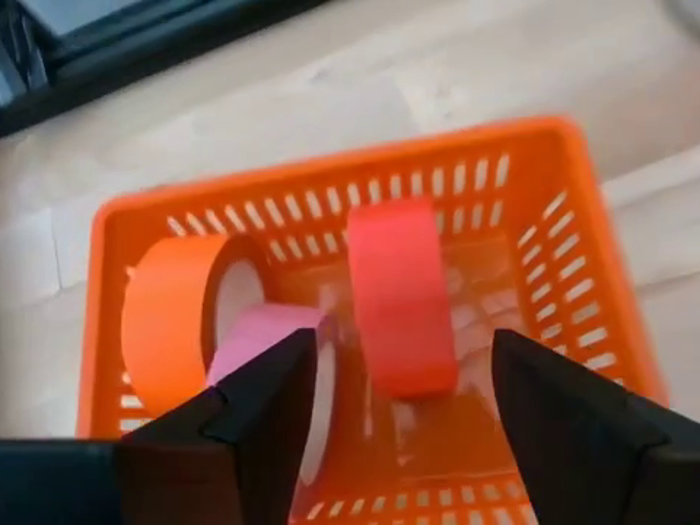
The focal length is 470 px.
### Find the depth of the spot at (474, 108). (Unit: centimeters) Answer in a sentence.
The depth of the spot at (474, 108) is 20.6 cm.

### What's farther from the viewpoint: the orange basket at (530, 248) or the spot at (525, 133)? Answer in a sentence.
Of the orange basket at (530, 248) and the spot at (525, 133), the one farther from the camera is the orange basket at (530, 248).

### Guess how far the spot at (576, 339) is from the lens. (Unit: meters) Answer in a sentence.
The range from the camera to the spot at (576, 339) is 0.141 m.

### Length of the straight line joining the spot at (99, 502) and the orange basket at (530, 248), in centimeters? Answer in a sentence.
Going straight from the spot at (99, 502) to the orange basket at (530, 248) covers 15.9 cm.

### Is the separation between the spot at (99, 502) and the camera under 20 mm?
No.

